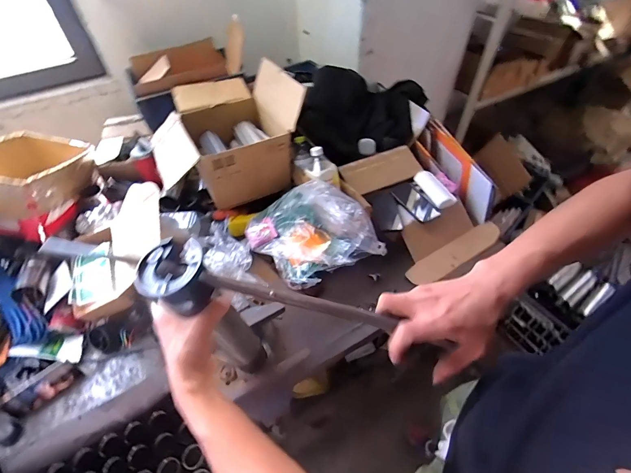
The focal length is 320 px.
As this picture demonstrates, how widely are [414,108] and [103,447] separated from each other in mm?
1579

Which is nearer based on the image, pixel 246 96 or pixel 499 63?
pixel 246 96

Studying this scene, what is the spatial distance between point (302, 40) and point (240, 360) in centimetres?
179.5

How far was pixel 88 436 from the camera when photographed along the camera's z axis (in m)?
1.097

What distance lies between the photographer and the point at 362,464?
1278 millimetres

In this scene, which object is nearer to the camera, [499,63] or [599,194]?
[599,194]

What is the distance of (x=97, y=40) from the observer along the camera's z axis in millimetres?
1251

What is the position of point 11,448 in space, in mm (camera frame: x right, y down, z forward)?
(-749, 522, 797)

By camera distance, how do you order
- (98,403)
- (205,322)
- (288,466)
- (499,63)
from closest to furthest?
(288,466) → (205,322) → (98,403) → (499,63)

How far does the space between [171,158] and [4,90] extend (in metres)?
0.965

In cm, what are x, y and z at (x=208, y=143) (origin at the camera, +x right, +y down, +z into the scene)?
(-34.9, -30.4, 105.8)

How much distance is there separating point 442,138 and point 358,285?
0.633 metres

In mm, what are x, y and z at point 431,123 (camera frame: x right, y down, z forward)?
(428, -414, 1187)

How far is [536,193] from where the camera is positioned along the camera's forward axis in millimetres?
2290

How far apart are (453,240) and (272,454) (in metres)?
0.859

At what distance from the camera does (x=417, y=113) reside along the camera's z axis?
1.188 metres

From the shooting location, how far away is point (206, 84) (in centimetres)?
110.9

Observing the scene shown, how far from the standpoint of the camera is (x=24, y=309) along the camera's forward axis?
92.6cm

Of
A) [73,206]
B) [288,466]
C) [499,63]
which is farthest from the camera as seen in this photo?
[499,63]

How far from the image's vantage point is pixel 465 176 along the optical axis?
1.060 m

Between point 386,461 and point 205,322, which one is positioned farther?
point 386,461

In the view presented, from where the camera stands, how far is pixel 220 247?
927mm

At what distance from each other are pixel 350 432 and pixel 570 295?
3.396 ft
